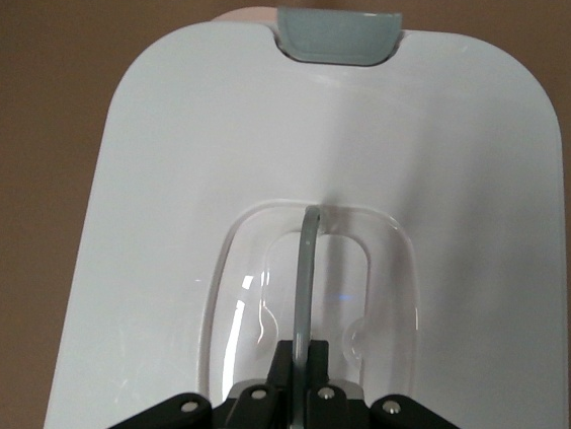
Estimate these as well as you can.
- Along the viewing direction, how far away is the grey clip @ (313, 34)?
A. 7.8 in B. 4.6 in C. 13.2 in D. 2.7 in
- A. 7.8 in
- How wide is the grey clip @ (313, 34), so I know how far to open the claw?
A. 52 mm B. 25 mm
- B. 25 mm
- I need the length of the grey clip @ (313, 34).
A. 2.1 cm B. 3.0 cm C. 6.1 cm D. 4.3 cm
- C. 6.1 cm
